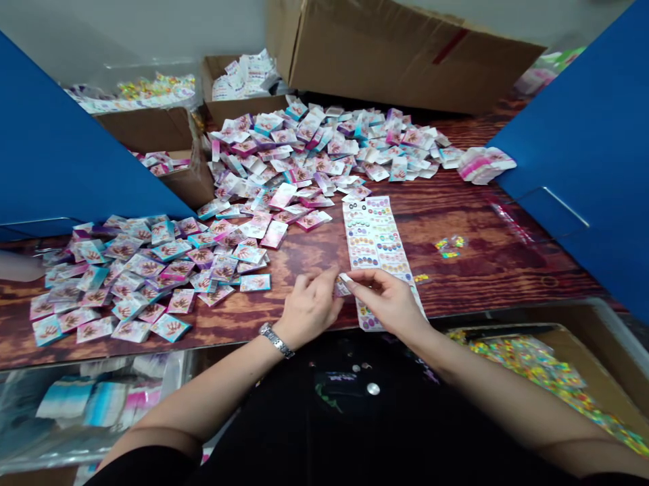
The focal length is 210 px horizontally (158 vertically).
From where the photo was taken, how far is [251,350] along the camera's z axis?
26.8 cm

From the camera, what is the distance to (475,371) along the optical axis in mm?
259

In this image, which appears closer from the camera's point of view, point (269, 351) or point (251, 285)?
point (269, 351)

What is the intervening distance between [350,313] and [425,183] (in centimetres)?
50.9

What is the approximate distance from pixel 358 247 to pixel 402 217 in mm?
185

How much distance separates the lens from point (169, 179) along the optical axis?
1.293ft

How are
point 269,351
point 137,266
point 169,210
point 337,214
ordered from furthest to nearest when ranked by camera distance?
1. point 337,214
2. point 169,210
3. point 137,266
4. point 269,351

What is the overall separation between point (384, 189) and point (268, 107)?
501 mm

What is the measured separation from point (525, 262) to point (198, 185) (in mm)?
761

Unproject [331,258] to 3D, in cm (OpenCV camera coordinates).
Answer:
(1.5, 4.5, 47.6)

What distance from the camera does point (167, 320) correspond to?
1.217ft

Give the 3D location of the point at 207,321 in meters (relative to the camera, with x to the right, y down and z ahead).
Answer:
(-0.228, 0.204, 0.392)

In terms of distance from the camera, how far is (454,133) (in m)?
0.747

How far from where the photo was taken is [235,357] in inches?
10.38

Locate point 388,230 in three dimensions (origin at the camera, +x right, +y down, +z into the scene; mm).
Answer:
(143, -39, 496)

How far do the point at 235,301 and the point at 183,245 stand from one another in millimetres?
185

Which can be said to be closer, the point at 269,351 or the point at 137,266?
the point at 269,351

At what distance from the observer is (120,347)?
1.187 feet

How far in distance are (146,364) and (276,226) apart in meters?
0.684

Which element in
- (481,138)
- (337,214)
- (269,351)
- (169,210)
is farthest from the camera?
(481,138)

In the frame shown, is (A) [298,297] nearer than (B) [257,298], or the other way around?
(A) [298,297]

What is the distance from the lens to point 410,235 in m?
0.529

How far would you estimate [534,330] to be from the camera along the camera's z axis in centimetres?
55.0
